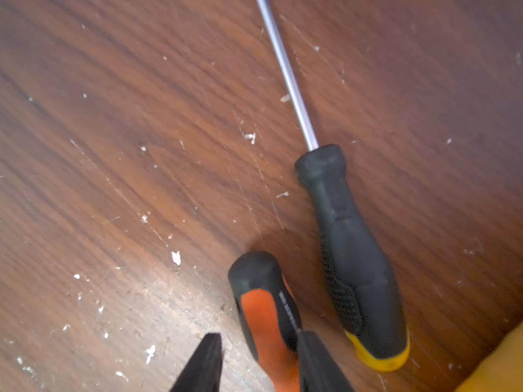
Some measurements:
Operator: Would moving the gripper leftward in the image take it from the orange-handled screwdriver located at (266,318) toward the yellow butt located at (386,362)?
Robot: no
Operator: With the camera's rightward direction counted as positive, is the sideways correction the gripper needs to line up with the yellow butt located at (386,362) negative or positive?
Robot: positive
